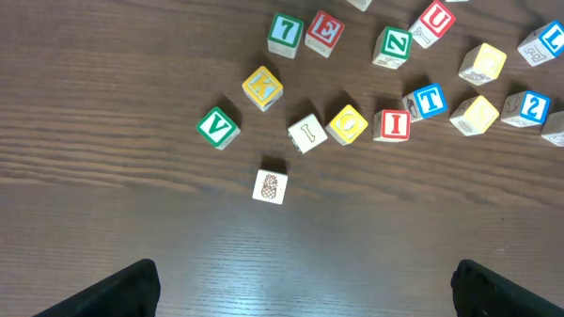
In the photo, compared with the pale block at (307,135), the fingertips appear lower.
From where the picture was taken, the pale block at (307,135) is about 30.6 cm away.
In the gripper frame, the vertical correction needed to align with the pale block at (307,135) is 3.3 cm down.
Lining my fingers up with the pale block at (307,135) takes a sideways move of 0.5 cm to the right.
